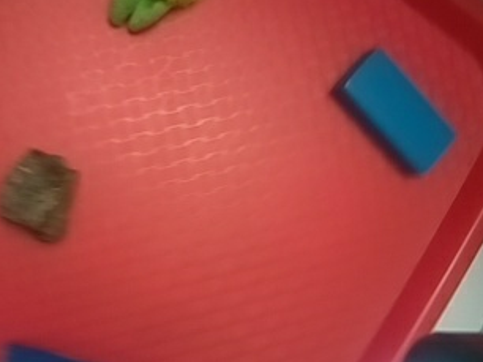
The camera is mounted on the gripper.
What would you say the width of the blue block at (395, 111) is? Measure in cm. Maybe 3.4 centimeters.
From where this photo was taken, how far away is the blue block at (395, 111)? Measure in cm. It's 26.6 centimeters away.
